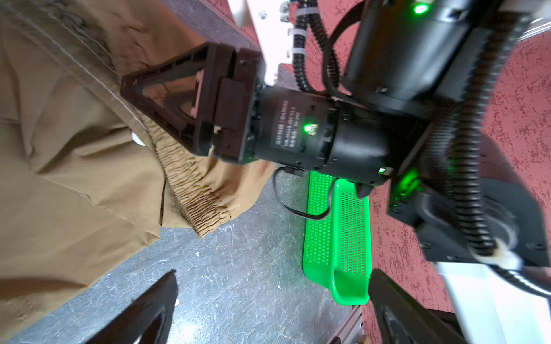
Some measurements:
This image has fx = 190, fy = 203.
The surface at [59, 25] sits 18.8 cm from the camera.
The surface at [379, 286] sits 8.7 cm from the camera.
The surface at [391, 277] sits 66.4 cm from the camera.
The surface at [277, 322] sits 39.2 cm from the camera.
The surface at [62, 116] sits 19.2 cm from the camera.
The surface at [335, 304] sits 58.3 cm from the camera.
